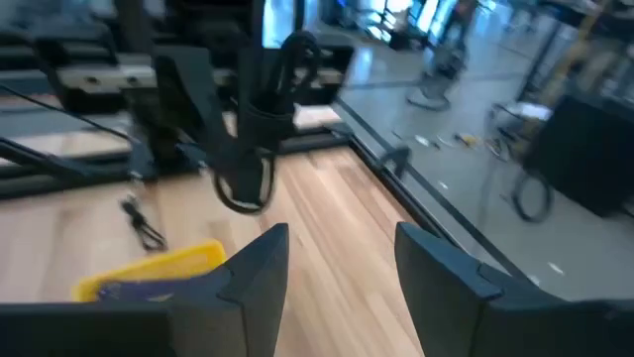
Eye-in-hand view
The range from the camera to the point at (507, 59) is 4.54 metres.
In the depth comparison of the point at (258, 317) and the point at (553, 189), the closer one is the point at (258, 317).
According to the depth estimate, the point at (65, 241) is 0.44 metres from the camera.
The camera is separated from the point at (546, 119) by 2.18 metres.
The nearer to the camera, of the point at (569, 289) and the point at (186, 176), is the point at (186, 176).
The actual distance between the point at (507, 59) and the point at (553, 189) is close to 3.12 metres.
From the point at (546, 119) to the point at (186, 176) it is 2.46 metres.
